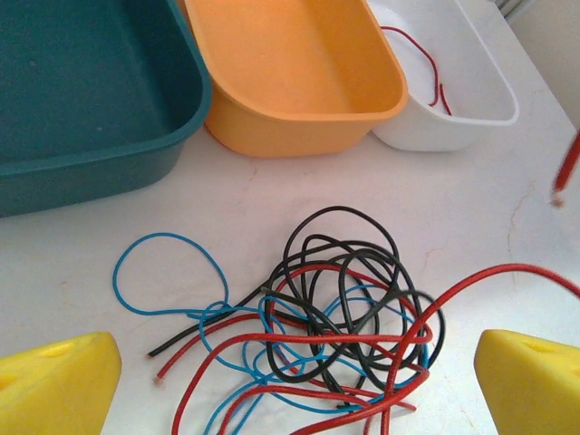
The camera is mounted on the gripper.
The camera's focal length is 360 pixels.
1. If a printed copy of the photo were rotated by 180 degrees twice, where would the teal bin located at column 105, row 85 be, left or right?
left
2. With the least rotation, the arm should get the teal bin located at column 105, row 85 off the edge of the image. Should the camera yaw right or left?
right
